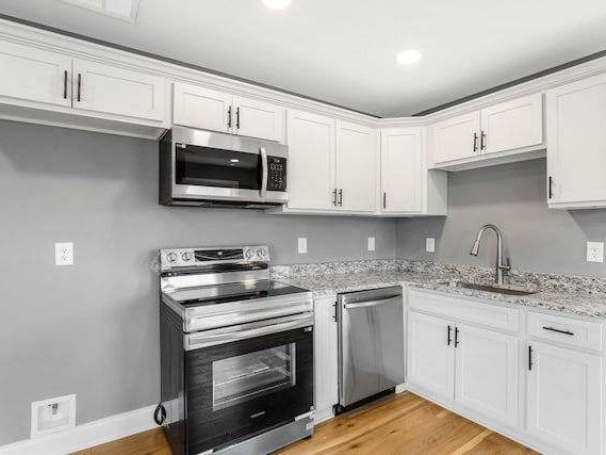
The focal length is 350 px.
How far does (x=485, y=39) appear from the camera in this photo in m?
2.05

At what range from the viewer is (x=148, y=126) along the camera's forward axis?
2.03 metres

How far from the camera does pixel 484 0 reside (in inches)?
67.3

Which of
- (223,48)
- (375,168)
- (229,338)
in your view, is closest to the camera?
(229,338)

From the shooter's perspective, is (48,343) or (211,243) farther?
(211,243)

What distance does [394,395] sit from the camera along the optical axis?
270cm

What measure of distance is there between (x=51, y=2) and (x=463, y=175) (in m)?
3.00

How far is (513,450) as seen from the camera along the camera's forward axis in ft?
6.66

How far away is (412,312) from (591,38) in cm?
208

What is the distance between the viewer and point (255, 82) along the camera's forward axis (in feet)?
8.94

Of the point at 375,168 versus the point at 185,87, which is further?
the point at 375,168

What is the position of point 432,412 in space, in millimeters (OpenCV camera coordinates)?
(919, 1311, 2457)

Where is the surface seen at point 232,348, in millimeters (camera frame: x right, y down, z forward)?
(-375, 648, 1871)

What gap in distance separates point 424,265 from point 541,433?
1.59 m

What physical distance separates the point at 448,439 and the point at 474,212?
1709 mm

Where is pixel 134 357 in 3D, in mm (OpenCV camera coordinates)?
(-1084, 838, 2270)

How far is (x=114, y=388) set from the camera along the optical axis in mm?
2204

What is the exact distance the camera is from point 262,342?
197cm

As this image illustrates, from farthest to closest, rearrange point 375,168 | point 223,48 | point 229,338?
point 375,168, point 223,48, point 229,338

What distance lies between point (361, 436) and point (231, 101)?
228 cm

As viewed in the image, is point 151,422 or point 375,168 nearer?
point 151,422

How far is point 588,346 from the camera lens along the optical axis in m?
1.77

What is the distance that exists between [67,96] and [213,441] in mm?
1913
